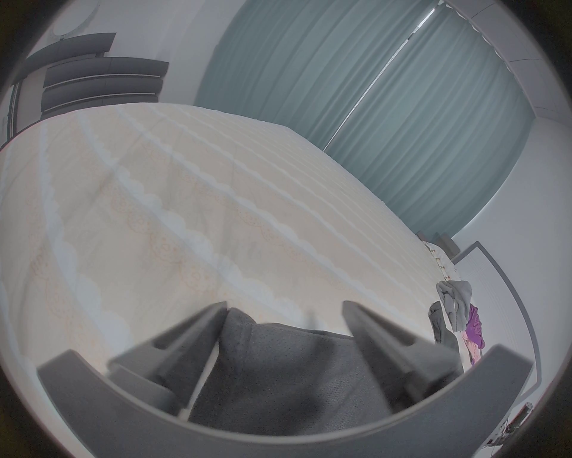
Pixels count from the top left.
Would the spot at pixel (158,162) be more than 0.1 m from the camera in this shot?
Yes.

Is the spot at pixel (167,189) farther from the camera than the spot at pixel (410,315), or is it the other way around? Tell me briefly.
I think the spot at pixel (410,315).

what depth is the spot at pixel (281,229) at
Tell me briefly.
About 0.173 m from the camera.

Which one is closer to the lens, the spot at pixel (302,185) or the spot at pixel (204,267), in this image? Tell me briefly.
The spot at pixel (204,267) sits closer.

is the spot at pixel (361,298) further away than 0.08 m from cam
Yes.

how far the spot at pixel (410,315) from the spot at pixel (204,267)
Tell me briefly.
Roughly 0.319 m in a straight line.

